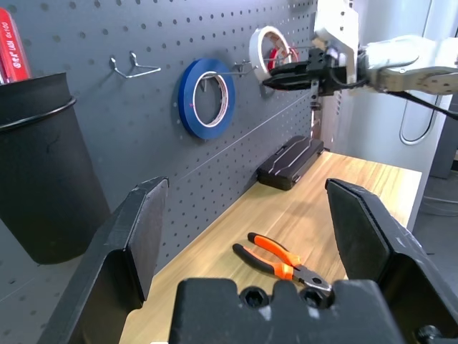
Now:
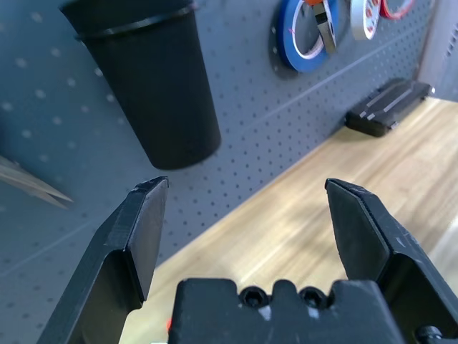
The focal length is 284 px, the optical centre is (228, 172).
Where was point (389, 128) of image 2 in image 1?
[294, 182]
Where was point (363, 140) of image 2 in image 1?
[273, 195]
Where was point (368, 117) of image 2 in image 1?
[276, 173]
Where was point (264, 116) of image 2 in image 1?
[174, 182]
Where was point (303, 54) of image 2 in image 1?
[207, 124]
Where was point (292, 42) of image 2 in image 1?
[194, 114]
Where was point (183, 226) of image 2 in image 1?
hidden
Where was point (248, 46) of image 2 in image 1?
[151, 120]
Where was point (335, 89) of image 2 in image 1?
[242, 151]
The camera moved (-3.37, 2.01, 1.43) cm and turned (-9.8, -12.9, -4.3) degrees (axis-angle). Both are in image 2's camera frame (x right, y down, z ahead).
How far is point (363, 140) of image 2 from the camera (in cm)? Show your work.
Same point in image 1: (273, 195)
Lens distortion: small
Without the rotation = (273, 195) rotated by (9.8, 12.9, 4.3) degrees = (342, 152)
Disparity in x = 342 − 363 = -21 px
Pixels from centre = 342 − 228 = 114 px
Depth = (focal length × move right − pixels from centre × move ahead) ÷ disparity = (284 × (-3.37) − 114 × 1.43) ÷ (-21) = (-957.08 − 163.02) ÷ (-21) = -1120.1 ÷ (-21) = 53.3 cm
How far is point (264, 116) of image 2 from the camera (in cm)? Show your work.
Same point in image 1: (174, 182)
Lens distortion: small
Without the rotation = (174, 182) rotated by (9.8, 12.9, 4.3) degrees = (240, 132)
Disparity in x = 240 − 264 = -24 px
Pixels from centre = 240 − 228 = 12 px
Depth = (focal length × move right − pixels from centre × move ahead) ÷ disparity = (284 × (-3.37) − 12 × 1.43) ÷ (-24) = (-957.08 − 17.16) ÷ (-24) = -974.24 ÷ (-24) = 40.6 cm
